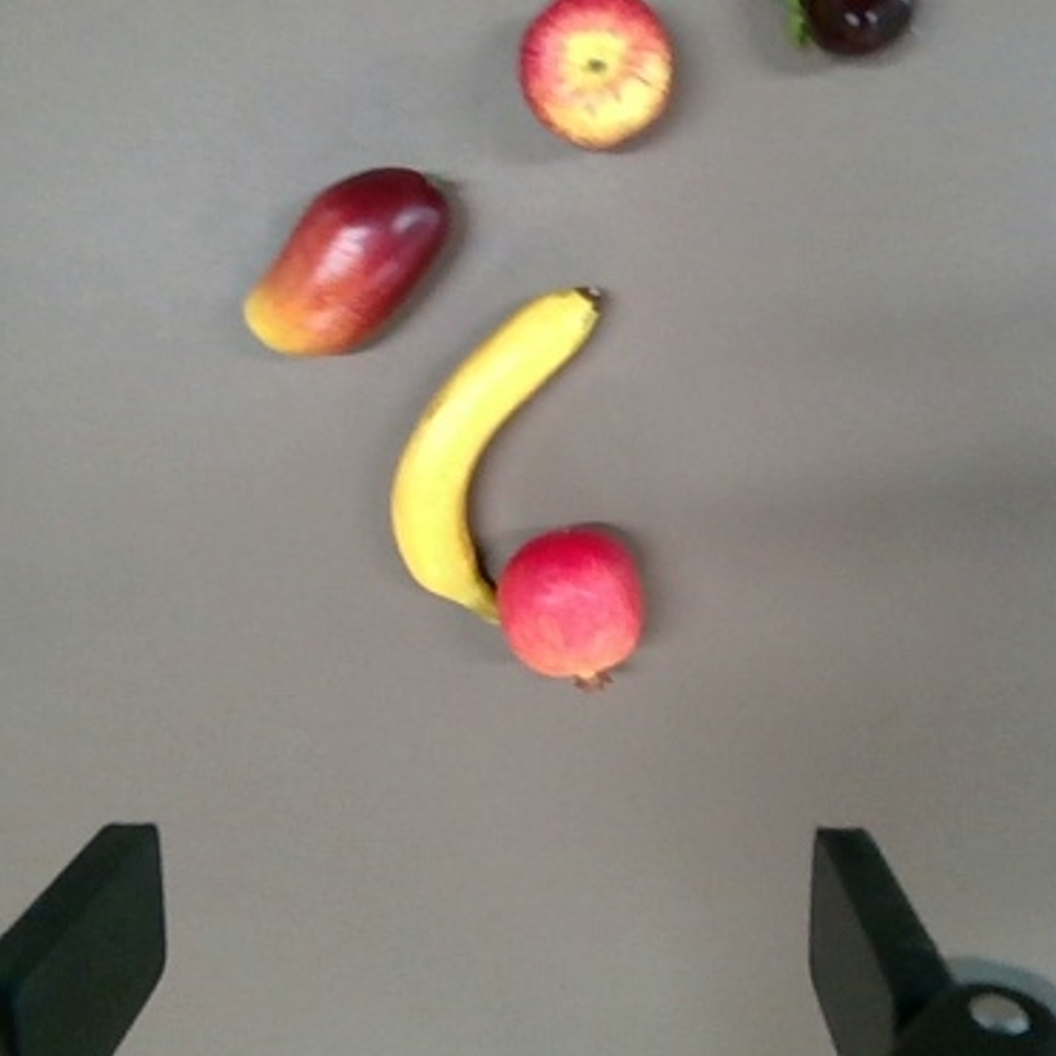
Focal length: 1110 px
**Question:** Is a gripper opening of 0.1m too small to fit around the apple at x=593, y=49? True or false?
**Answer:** False

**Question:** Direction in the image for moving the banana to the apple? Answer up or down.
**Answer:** up

